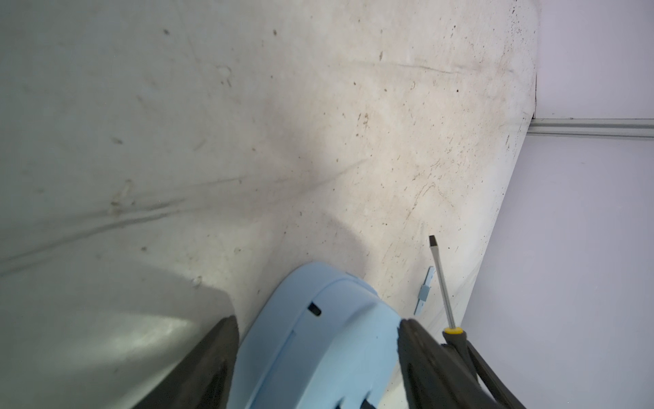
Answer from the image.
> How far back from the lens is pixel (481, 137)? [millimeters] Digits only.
301
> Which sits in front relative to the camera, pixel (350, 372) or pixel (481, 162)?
pixel (350, 372)
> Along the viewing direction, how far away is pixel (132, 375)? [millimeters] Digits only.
78
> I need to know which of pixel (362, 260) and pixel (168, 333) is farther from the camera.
pixel (362, 260)
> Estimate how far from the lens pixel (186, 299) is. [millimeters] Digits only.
85
